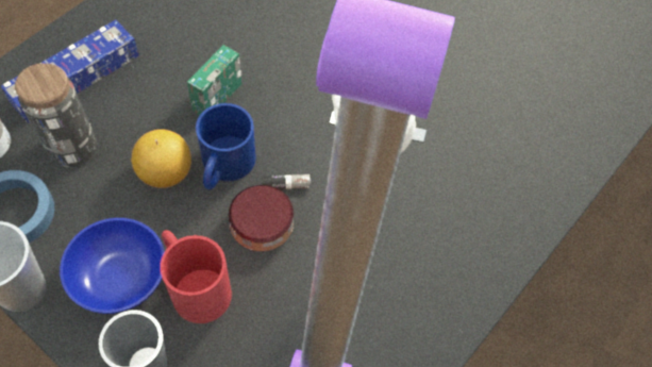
Does the gap between the lens and the cup at 134,347 exceed 0.4 metres? Reply YES or NO.
=> YES
Which is at less depth: the point at 514,163 or the point at 37,116?
=> point at 37,116
Range to the mug at 194,274 in m? Just the number.
=> 0.904
Camera-to-bowl at 112,265 range in m? Just the number.
=> 0.905
Distance of the point at 64,93 from the lens in m? Just the number.
=> 0.862
how far away is the point at 252,153 from the camera in this shot
(Unit: m) Just the number.
=> 0.961
How far does the point at 280,213 lie from the point of view of this shot in m? Just the number.
=> 0.919
